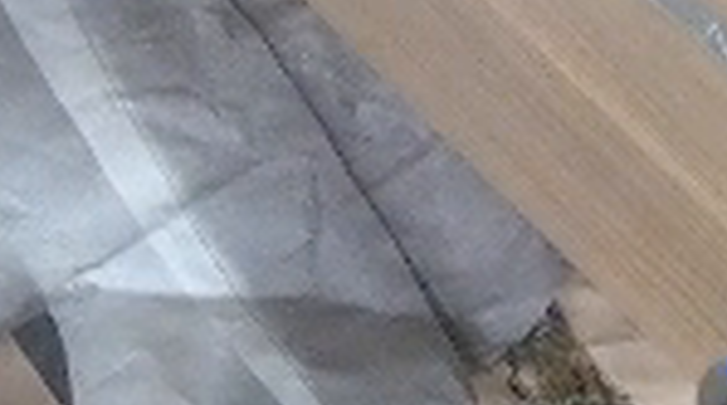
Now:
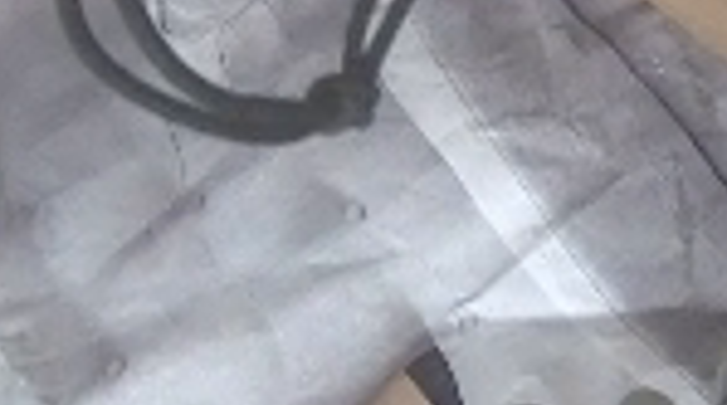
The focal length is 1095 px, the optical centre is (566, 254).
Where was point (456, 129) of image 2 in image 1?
[92, 97]
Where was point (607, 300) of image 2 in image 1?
[231, 283]
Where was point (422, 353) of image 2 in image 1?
[30, 318]
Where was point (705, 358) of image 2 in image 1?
[315, 347]
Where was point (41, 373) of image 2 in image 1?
out of view
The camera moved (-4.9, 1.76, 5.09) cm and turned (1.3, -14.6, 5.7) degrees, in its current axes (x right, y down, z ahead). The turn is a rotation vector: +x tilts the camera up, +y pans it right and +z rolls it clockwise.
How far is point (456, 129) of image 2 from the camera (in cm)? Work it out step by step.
Match in image 1: (92, 97)
Lens distortion: small, but non-square pixels can throw off triangulation
Depth ≈ 63.4 cm
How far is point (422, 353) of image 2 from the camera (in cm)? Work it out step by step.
Match in image 1: (30, 318)
Lens distortion: small, but non-square pixels can throw off triangulation
Depth ≈ 61.2 cm
